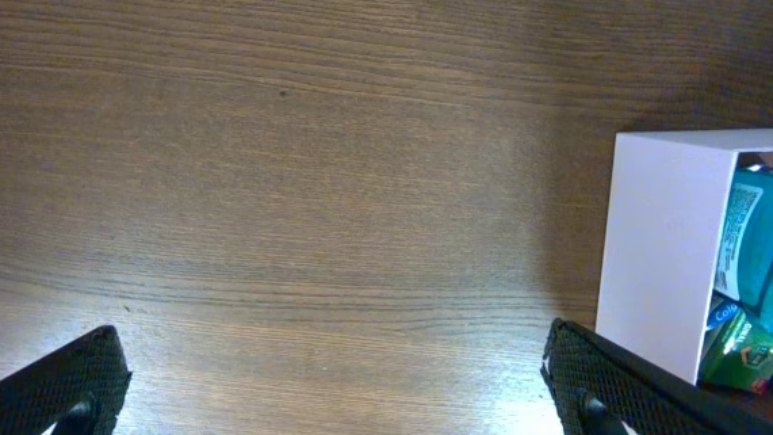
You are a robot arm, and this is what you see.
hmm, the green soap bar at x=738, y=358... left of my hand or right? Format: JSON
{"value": "right"}
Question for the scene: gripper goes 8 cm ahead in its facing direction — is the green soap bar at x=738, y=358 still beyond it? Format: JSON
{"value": true}
